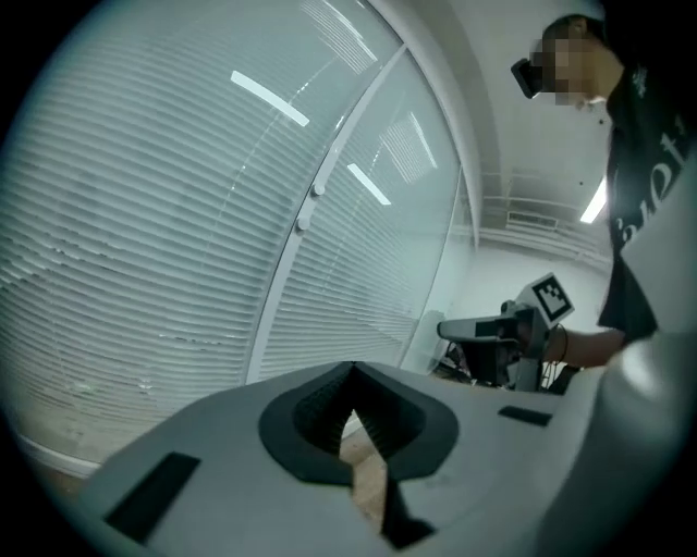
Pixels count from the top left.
Please tell me the depth of the spot at pixel (320, 279) as seen from the camera. Measure in millimeters. Use a full sentence.
From where the picture was taken, the spot at pixel (320, 279) is about 476 millimetres away.
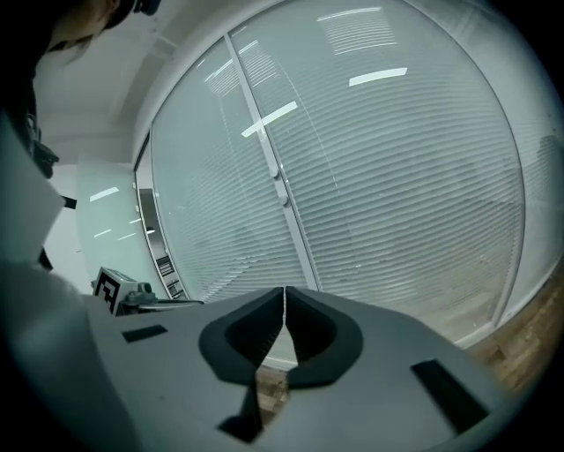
Please tell me the depth of the post at (283, 204) as seen from the camera. Measure in millimeters. Use a full sentence.
From where the picture was taken, the post at (283, 204) is about 419 millimetres away.
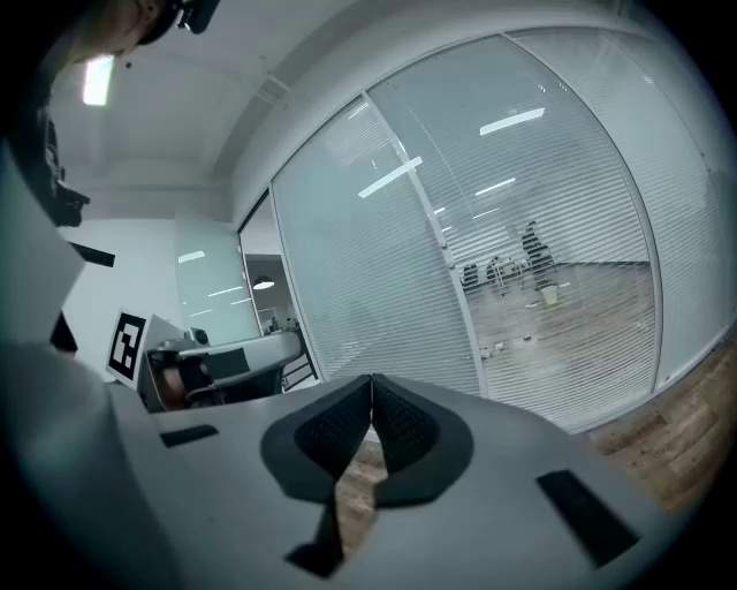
Please tell me the depth of the blinds at (530, 288) as seen from the camera. Measure in millimeters. Use a full sentence.
From where the picture was taken, the blinds at (530, 288) is about 578 millimetres away.
